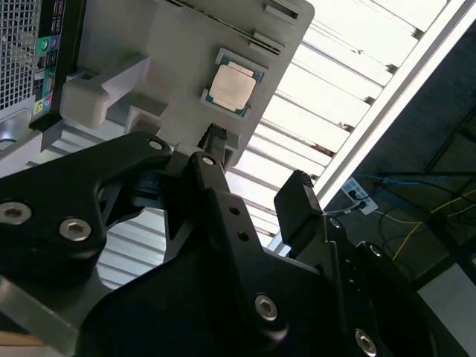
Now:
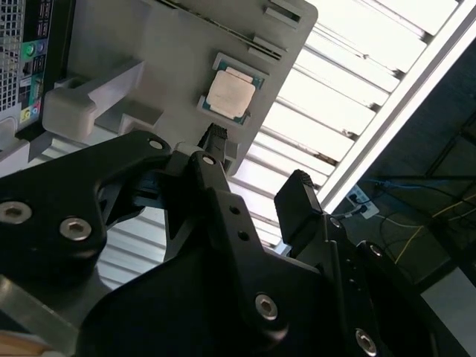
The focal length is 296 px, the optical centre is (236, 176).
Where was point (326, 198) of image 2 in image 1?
[323, 188]
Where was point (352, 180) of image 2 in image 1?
[348, 170]
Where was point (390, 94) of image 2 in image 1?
[383, 87]
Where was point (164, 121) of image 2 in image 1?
[169, 114]
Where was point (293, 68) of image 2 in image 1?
[291, 62]
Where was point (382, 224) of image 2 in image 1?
[381, 221]
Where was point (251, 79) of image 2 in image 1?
[251, 73]
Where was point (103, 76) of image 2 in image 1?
[114, 70]
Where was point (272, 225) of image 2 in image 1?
[271, 214]
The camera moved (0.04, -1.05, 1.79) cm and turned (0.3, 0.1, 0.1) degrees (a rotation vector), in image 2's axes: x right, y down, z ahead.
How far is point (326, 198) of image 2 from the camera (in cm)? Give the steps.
In image 1: (323, 188)
Lens distortion: small
Without the rotation = (323, 188) rotated by (-0.3, -0.1, -0.1) degrees = (322, 189)
Shift in y = 189 − 198 = -9 px, too small to triangulate
Depth by eye ≈ 39.4 cm
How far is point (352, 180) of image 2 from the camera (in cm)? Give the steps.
In image 1: (348, 170)
Lens distortion: small
Without the rotation = (348, 170) rotated by (-0.3, -0.1, -0.1) degrees = (347, 171)
Shift in y = 171 − 180 = -9 px, too small to triangulate
Depth by eye ≈ 37.6 cm
